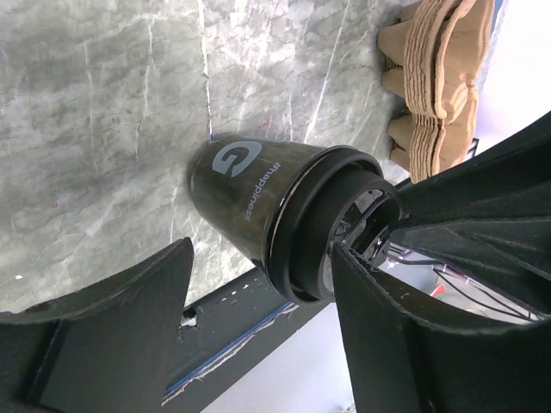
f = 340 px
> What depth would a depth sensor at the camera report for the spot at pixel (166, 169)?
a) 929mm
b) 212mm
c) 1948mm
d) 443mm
b
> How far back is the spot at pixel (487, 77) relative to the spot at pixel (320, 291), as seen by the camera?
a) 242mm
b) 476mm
b
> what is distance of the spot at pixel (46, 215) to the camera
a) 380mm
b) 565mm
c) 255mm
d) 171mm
d
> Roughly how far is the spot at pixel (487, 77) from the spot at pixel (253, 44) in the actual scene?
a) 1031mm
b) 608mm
b
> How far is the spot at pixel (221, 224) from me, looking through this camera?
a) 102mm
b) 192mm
b
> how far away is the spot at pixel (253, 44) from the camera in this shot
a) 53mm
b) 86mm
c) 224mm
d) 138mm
c
